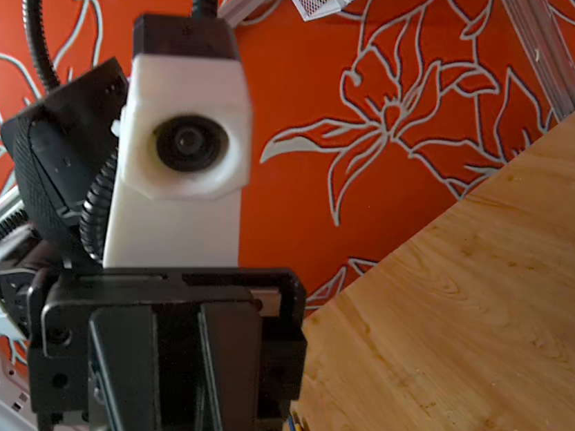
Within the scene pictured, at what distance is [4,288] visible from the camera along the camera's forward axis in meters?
0.32

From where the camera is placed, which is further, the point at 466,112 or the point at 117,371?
the point at 466,112

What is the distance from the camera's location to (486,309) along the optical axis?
0.59m

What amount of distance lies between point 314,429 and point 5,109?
1.918ft

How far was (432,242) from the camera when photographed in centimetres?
74.4

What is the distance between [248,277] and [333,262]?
0.65 metres

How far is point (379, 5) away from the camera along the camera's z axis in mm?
734

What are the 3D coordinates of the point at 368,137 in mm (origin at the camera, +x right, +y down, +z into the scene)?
(123, -117, 783)

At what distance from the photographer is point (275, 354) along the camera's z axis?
18.0 centimetres

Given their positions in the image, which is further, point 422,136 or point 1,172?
point 422,136

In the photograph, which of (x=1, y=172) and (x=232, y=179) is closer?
(x=232, y=179)

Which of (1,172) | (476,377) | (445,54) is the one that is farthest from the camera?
(445,54)

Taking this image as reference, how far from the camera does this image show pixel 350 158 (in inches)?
30.84

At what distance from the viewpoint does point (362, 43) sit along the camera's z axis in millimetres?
741

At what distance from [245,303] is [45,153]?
0.12m

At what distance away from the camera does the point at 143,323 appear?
147mm

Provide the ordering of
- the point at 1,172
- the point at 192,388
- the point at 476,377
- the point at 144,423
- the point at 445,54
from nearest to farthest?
the point at 144,423, the point at 192,388, the point at 476,377, the point at 1,172, the point at 445,54

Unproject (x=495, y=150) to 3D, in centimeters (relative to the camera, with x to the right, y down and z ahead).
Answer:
(33.9, -10.1, 84.8)

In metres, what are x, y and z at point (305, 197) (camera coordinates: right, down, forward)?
(0.023, -0.028, 0.780)

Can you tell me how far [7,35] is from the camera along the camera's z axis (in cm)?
59.3

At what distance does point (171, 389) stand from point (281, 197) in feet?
2.01

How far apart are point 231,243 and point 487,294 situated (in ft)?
1.65

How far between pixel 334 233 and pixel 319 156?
12.7 centimetres
